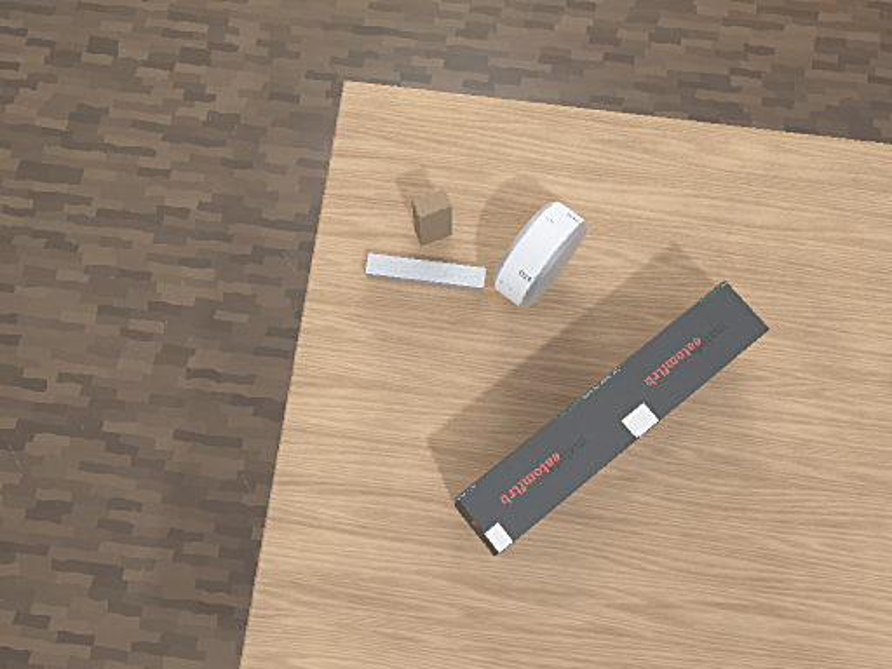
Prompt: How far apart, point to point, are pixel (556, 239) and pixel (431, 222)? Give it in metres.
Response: 0.11 metres.

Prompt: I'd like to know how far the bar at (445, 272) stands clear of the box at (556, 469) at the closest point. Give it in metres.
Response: 0.12 metres.

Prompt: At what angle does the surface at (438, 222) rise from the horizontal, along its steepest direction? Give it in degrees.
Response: 90 degrees.

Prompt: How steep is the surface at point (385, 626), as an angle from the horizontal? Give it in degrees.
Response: 0 degrees.

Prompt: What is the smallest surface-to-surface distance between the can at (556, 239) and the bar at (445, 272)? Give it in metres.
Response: 0.01 metres.

